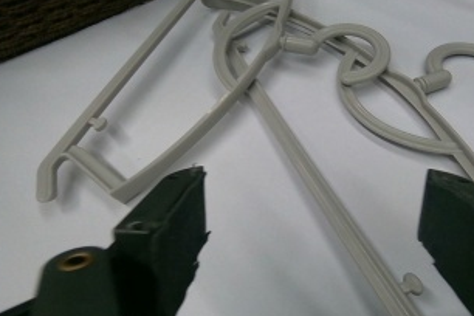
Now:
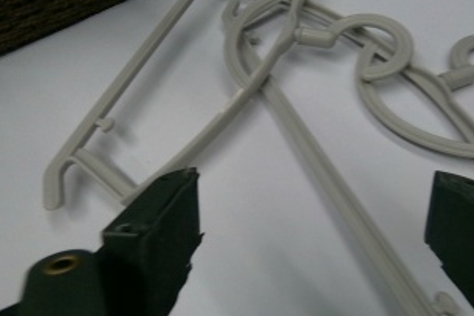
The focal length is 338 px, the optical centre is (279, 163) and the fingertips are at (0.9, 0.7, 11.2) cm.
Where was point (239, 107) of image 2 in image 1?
[225, 108]
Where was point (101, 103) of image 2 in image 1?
[95, 103]
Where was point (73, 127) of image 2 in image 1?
[68, 126]
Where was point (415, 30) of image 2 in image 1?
[392, 38]
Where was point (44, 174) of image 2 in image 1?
[38, 169]
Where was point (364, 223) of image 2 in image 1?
[343, 216]
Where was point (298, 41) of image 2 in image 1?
[283, 48]
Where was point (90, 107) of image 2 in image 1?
[85, 107]
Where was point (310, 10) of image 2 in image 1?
[295, 20]
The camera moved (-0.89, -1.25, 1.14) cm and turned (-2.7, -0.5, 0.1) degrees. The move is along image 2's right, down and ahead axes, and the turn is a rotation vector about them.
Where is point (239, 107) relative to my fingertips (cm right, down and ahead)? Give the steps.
Match in image 1: (225, 108)
Lens distortion: small
With the camera's turn undone = (225, 108) rotated by (2.7, 0.5, -0.1) degrees = (227, 92)
Parallax in y = 92 - 107 = -15 px
Pixels from centre = 92 - 163 = -71 px
Depth = (focal length · move down - pixels from centre · move ahead) / parallax = (338 · (-1.25) - (-71) · 1.14) / (-15) = (-422.5 - (-80.94)) / (-15) = -341.56 / (-15) = 22.8 cm
Right of the camera = (x - centre x) · depth / focal length = (239 - 279) · 22.8 / 338 = -2.7 cm
Down from the camera = (y - centre y) · depth / focal length = (107 - 163) · 22.8 / 338 = -3.8 cm
Offset = (right, down, depth) - fingertips = (-2.7, -3.8, 22.8) - (0.9, 0.7, 11.2) = (-3.6, -4.5, 11.6) cm
Is that point where the fingertips would close? no
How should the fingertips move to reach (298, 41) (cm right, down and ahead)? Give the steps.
Match in image 1: (283, 48)
Lens distortion: small
With the camera's turn undone = (283, 48) rotated by (2.7, 0.5, -0.1) degrees = (286, 30)
Parallax in x = 286 - 298 = -12 px
Pixels from centre = 286 - 279 = 7 px
Depth = (focal length · move right - pixels from centre · move ahead) / parallax = (338 · (-0.89) - 7 · 1.14) / (-12) = (-300.82 - 7.98) / (-12) = -308.8 / (-12) = 25.7 cm
Right of the camera = (x - centre x) · depth / focal length = (298 - 279) · 25.7 / 338 = 1.4 cm
Down from the camera = (y - centre y) · depth / focal length = (41 - 163) · 25.7 / 338 = -9.3 cm
Offset = (right, down, depth) - fingertips = (1.4, -9.3, 25.7) - (0.9, 0.7, 11.2) = (0.5, -10.0, 14.5) cm
Is that point where the fingertips would close? no
